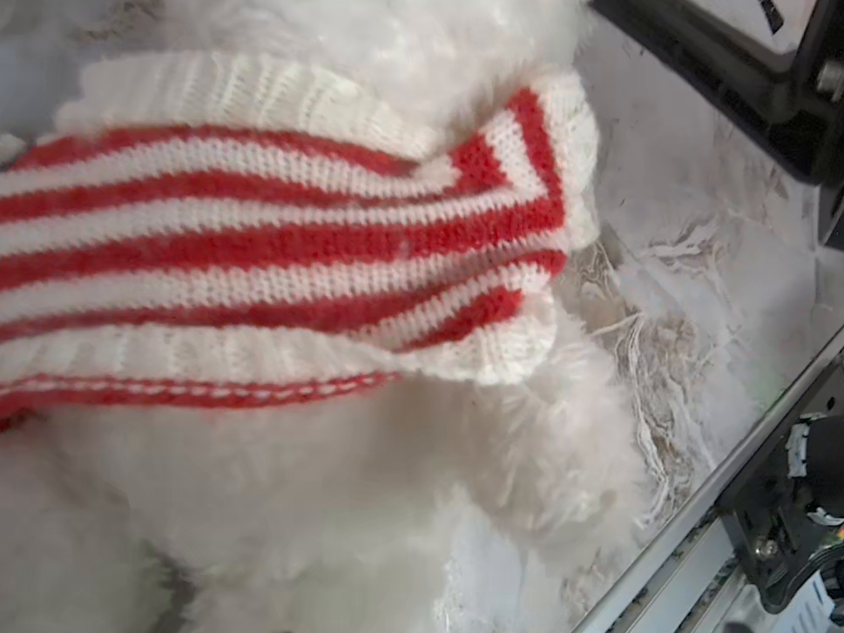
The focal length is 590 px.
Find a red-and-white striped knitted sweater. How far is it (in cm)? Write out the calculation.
Pixel: (241, 243)
Endpoints: (228, 55), (268, 405)
Span in the image = √((268 − 228)² + (405 − 55)²) = 352 px
Real span ≈ 6.9 cm
Distance from the camera = focal length × real span / span in the image = 590 × 6.9 / 352 = 11.6 cm
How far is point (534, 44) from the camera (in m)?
0.146
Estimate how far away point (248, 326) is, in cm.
11.6
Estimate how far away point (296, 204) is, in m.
0.119
